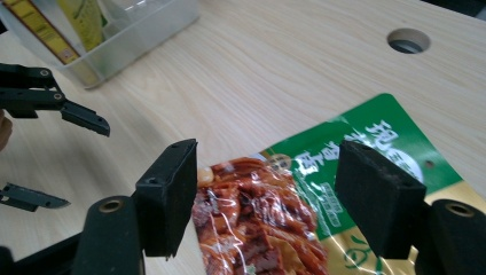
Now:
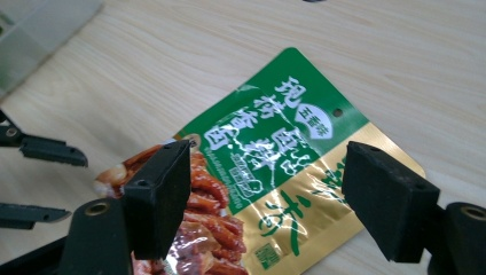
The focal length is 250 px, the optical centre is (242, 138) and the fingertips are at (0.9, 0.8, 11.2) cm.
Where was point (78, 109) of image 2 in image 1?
[168, 107]
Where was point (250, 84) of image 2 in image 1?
[341, 119]
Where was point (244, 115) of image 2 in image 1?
[334, 147]
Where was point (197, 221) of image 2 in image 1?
[284, 239]
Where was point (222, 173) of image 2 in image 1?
[312, 198]
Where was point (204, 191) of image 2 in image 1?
[292, 212]
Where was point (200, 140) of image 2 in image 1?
[290, 162]
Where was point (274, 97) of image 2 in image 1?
[364, 137]
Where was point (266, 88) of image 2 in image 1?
[357, 126]
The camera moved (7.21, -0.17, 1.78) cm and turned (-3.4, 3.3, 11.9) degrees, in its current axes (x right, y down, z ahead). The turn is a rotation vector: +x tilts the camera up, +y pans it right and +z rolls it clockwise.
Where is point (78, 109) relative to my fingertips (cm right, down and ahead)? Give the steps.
Same point in image 1: (168, 107)
Lens distortion: small
Without the rotation = (168, 107) rotated by (3.4, -3.3, -11.9) degrees = (145, 109)
Disparity in x = 145 − 78 = 67 px
Pixels from centre = 145 − 242 = -97 px
Depth = (focal length × move right − pixels from centre × move ahead) ÷ disparity = (250 × 7.21 − (-97) × 1.78) ÷ 67 = (1802.5 − (-172.66)) ÷ 67 = 1975.16 ÷ 67 = 29.5 cm
Right of the camera ≈ -19.6 cm
Down from the camera ≈ -3.5 cm
Offset = (right, down, depth) − fingertips = (-19.6, -3.5, 29.5) − (0.9, 0.8, 11.2) = (-20.5, -4.3, 18.3) cm
Would closing now pinch that exact spot? no
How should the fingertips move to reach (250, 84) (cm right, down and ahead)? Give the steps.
Same point in image 1: (341, 119)
Lens distortion: small
Without the rotation = (341, 119) rotated by (3.4, -3.3, -11.9) degrees = (318, 86)
Disparity in x = 318 − 250 = 68 px
Pixels from centre = 318 − 242 = 76 px
Depth = (focal length × move right − pixels from centre × move ahead) ÷ disparity = (250 × 7.21 − 76 × 1.78) ÷ 68 = (1802.5 − 135.28) ÷ 68 = 1667.22 ÷ 68 = 24.5 cm
Right of the camera = (x − centre x) × depth ÷ focal length = (250 − 242) × 24.5 ÷ 250 = 0.8 cm
Down from the camera = (y − centre y) × depth ÷ focal length = (84 − 138) × 24.5 ÷ 250 = -5.3 cm
Offset = (right, down, depth) − fingertips = (0.8, -5.3, 24.5) − (0.9, 0.8, 11.2) = (-0.1, -6.1, 13.3) cm
Would closing now pinch that exact spot? no
